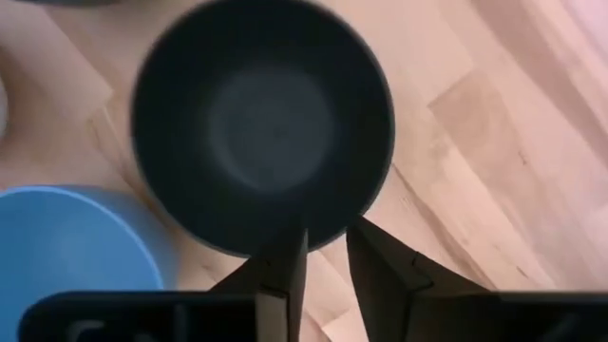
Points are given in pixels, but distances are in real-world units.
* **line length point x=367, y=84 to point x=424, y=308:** 6 in.
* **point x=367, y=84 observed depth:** 7 in.
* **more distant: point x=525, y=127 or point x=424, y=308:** Point x=525, y=127.
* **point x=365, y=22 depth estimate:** 9 in.
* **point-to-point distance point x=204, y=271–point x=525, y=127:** 11 in.
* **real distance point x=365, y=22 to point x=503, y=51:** 4 in.
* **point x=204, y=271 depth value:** 11 in.
